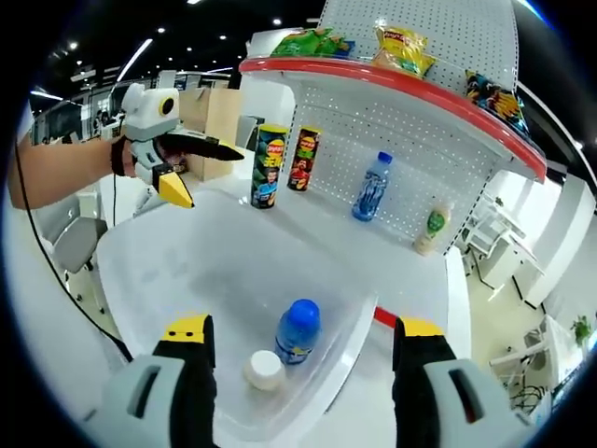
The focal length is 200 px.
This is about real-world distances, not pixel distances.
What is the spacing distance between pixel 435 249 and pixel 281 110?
2.911 metres

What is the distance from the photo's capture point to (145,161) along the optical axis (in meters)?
0.159

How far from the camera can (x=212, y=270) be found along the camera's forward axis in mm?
453

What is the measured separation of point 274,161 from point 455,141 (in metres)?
0.509

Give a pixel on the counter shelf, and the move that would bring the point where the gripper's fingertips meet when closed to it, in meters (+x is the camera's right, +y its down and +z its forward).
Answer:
(373, 246), offset (0.155, 0.002, 0.349)

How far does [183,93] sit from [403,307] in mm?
1326

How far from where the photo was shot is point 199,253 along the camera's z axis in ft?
1.400

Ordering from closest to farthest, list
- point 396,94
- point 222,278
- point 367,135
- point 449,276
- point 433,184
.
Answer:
1. point 396,94
2. point 222,278
3. point 433,184
4. point 367,135
5. point 449,276

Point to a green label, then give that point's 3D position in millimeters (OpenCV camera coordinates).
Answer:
[430,231], at (334, 18, 462)

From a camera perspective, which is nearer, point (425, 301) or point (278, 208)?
point (425, 301)

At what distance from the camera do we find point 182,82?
14.955 feet

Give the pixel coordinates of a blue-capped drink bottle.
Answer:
(298,330)

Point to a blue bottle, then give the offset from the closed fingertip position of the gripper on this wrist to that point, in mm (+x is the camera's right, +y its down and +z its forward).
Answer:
(372,187), offset (165, -157, 382)

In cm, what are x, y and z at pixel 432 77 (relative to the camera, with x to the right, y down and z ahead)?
(36.4, -42.8, 36.5)

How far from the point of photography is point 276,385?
198 millimetres

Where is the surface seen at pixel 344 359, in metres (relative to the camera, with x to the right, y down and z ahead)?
(0.041, 0.149, 0.177)

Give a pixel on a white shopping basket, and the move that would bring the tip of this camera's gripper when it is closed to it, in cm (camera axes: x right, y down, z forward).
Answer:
[177,271], offset (-32.6, 5.8, 26.4)

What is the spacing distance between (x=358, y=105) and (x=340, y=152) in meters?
0.176

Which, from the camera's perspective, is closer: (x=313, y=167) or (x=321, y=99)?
(x=321, y=99)

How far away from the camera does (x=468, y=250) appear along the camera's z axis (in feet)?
7.062

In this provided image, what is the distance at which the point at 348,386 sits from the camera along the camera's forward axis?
0.309m

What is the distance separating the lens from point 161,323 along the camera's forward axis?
0.309 meters

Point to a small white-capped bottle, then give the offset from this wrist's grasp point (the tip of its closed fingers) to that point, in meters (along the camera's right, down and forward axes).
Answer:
(266, 370), offset (-0.062, 0.123, 0.061)
